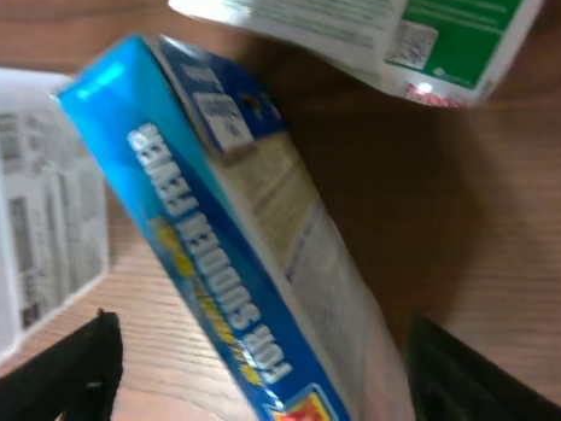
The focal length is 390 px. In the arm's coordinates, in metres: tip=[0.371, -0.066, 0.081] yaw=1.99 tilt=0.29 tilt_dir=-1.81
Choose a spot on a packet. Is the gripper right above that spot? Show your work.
Packet: pixel (387, 24)
Spot straight below the gripper: (262, 346)
Error right in the picture ≈ 0.027 m
Error up in the picture ≈ 0.088 m
Picture right, in the arm's axes = (cos(yaw), sin(yaw)) = (cos(1.99), sin(1.99)) = (-0.407, 0.913)
Picture up, in the arm's axes = (-sin(yaw), cos(yaw)) = (-0.913, -0.407)
Move = error right × picture right + error up × picture up = 0.027 × (-0.407, 0.913) + 0.088 × (-0.913, -0.407) = (-0.091, -0.011) m
Goal = tip + move = (0.371, -0.066) + (-0.091, -0.011) = (0.280, -0.077) m
Distance to move = √((-0.091)² + (-0.011)²) = 0.092 m
Lined up (within 0.02 m)? 0.092 ≥ 0.02, so no
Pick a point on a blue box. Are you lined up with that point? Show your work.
Blue box: pixel (244, 245)
Spot straight below the gripper: (262, 346)
Error right in the picture ≈ -0.003 m
Error up in the picture ≈ 0.027 m
Picture right, in the arm's axes = (cos(yaw), sin(yaw)) = (cos(1.99), sin(1.99)) = (-0.407, 0.913)
Picture up, in the arm's axes = (-sin(yaw), cos(yaw)) = (-0.913, -0.407)
Move = error right × picture right + error up × picture up = -0.003 × (-0.407, 0.913) + 0.027 × (-0.913, -0.407) = (-0.023, -0.014) m
Goal = tip + move = (0.371, -0.066) + (-0.023, -0.014) = (0.348, -0.080) m
Distance to move = √((-0.023)² + (-0.014)²) = 0.027 m
Lined up (within 0.02 m)? 0.027 ≥ 0.02, so no
